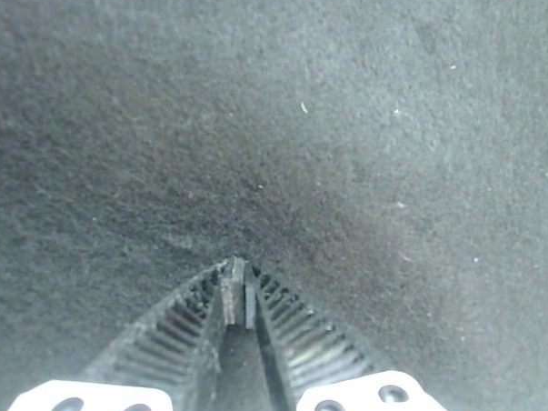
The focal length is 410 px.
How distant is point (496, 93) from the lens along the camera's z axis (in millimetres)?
129

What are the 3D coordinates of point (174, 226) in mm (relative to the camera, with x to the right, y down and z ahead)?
(-33, 7, 135)

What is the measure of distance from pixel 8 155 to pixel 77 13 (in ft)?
0.16

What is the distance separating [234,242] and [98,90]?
6.5 cm

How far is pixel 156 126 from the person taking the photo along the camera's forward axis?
0.433 feet

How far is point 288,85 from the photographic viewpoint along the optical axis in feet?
0.44

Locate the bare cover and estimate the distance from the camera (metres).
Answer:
(267, 105), 0.137 metres

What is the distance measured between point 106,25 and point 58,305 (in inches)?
3.40

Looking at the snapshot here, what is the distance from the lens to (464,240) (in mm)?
132

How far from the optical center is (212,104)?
13.4 centimetres

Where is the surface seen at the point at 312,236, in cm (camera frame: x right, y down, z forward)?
(1.3, 1.1, 14.0)

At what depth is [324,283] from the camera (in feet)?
0.45

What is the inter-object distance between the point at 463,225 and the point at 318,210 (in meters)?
0.05

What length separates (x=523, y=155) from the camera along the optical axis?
5.19 inches

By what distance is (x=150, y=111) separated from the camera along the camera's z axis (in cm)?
13.1
